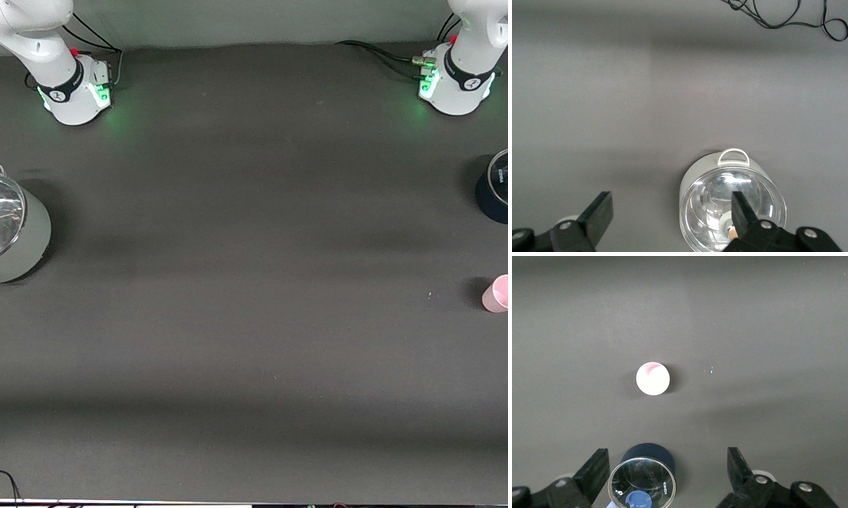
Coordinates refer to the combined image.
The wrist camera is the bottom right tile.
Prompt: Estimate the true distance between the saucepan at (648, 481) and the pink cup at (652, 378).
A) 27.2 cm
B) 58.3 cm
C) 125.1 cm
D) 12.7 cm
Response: A

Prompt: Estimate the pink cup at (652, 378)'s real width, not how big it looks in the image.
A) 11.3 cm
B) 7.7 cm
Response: B

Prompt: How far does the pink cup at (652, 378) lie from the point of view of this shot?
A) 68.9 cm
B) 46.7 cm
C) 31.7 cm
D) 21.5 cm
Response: B

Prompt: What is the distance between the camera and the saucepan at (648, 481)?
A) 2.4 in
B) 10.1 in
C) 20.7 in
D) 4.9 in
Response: C

